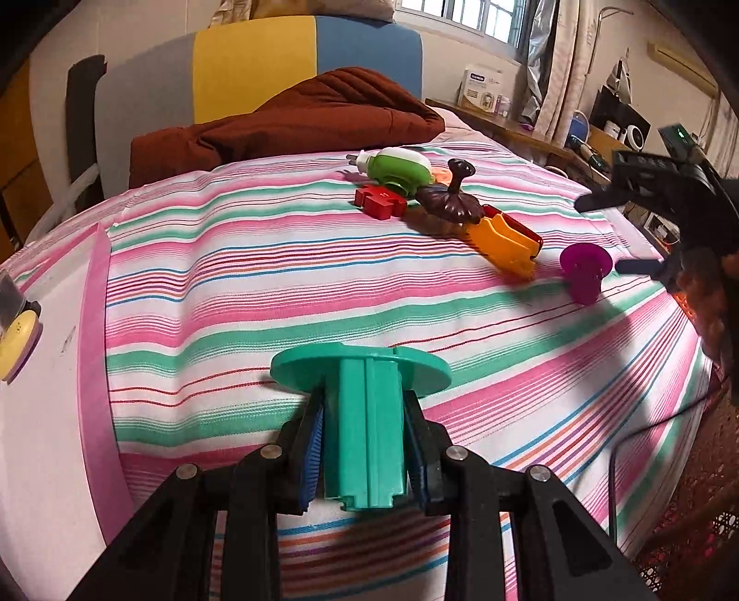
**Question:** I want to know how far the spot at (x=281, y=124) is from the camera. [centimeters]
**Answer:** 30.4cm

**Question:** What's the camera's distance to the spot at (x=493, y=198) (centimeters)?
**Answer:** 31.4cm

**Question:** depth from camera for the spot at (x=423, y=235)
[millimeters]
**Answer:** 231mm

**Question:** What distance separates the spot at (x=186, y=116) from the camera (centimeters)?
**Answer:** 54.9cm

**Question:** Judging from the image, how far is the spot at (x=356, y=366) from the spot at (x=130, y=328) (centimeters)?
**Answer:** 15.6cm

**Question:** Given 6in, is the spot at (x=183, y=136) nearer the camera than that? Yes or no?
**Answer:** no

